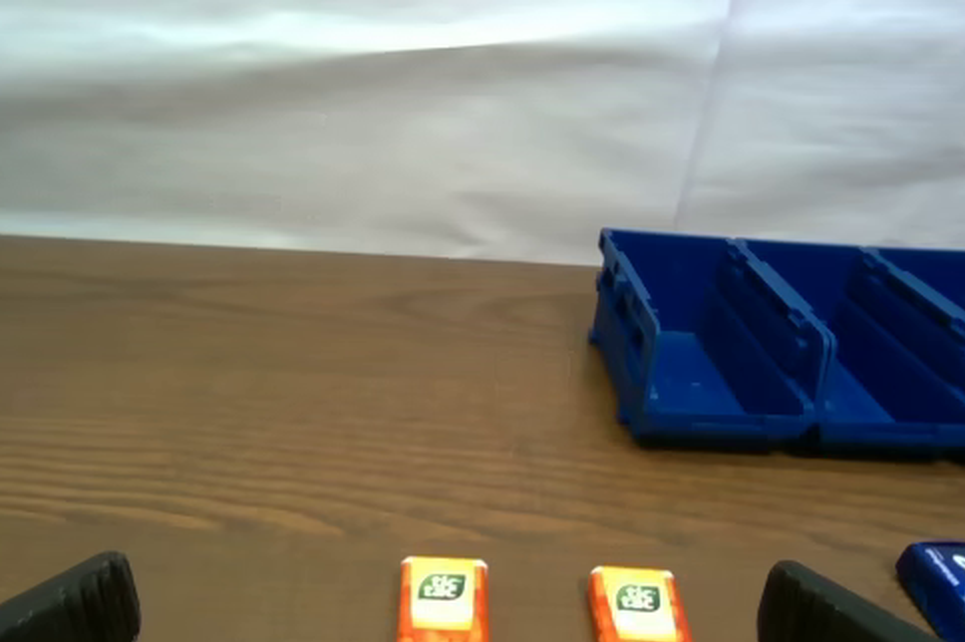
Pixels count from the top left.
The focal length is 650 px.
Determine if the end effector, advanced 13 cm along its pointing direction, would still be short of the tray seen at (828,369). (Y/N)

Y

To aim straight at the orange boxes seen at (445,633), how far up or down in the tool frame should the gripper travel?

down: 14.1 cm

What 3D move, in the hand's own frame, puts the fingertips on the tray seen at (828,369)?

right: 20.1 cm, then down: 8.9 cm, then forward: 25.8 cm

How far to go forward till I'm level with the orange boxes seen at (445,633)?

11.3 cm

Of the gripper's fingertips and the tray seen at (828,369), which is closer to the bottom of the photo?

the gripper's fingertips

